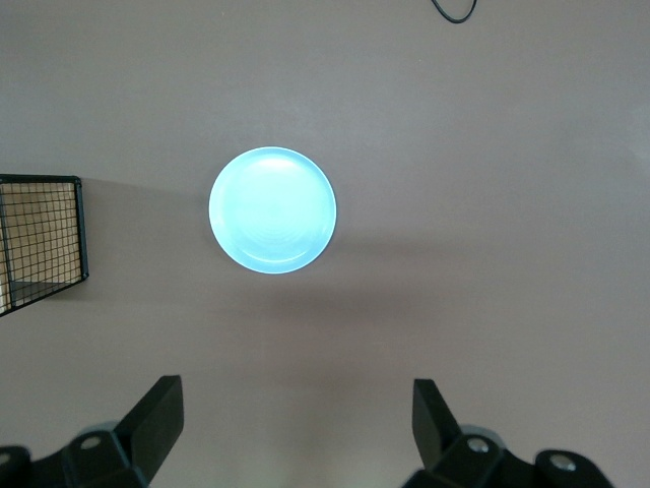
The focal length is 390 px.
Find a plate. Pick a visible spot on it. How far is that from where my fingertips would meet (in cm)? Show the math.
Where the fingertips would meet: at (301, 388), depth ≈ 16.4 cm
Plate: at (271, 197), depth ≈ 58.7 cm
Ahead = object depth − fingertip depth = 58.7 − 16.4 = 42.3 cm
Right of the fingertips ≈ -7.2 cm
Down from the fingertips ≈ -13.1 cm
Straight-line distance = √(ahead² + right² + down²) = √(42.3² + (-7.2)² + (-13.1)²) = 44.9 cm
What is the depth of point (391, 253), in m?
0.606
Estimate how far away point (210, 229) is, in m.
0.598
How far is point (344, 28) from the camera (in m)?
0.549
